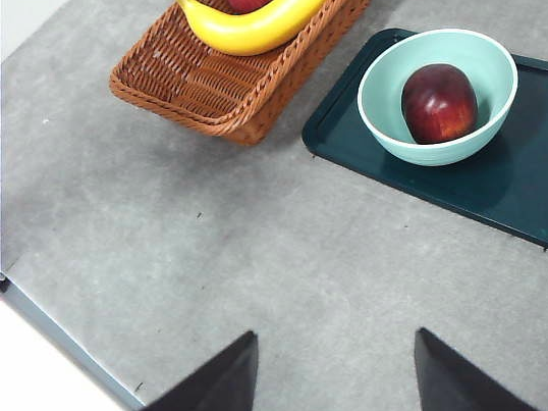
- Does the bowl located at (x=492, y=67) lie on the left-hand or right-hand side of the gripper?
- right
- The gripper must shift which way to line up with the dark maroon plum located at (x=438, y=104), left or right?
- right
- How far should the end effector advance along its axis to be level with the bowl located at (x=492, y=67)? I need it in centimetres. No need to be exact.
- 28cm
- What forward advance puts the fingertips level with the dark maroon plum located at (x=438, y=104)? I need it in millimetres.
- 255mm
